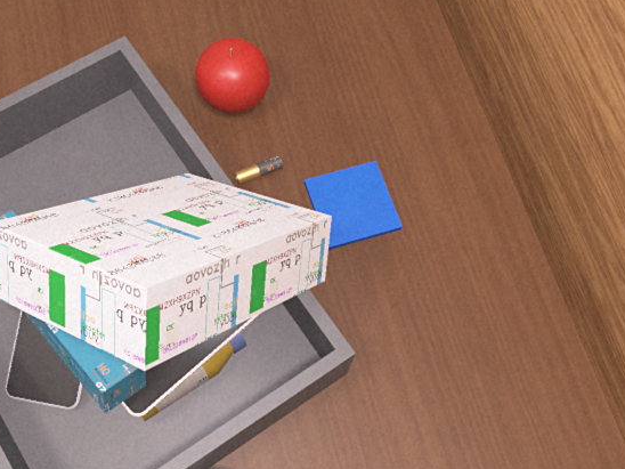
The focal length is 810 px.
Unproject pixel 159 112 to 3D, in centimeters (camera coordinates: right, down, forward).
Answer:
(-15.5, -12.4, 81.1)

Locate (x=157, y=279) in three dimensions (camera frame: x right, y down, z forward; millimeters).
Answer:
(-99, 29, 516)

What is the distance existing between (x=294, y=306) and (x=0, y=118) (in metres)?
0.344

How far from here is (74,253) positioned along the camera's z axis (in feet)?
1.780

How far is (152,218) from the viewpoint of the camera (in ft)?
2.047

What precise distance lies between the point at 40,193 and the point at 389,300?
373 mm

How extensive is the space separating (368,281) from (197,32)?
35.1 cm

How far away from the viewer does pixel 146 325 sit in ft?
1.675

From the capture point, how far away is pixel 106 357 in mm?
655

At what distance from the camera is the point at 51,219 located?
0.601m

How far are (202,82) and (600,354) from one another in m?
0.590

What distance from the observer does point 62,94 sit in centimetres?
81.1

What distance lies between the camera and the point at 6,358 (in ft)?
2.467

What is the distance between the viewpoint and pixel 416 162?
86.5cm

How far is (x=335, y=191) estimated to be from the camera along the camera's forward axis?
0.837m

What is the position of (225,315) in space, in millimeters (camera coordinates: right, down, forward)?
(-63, 58, 580)
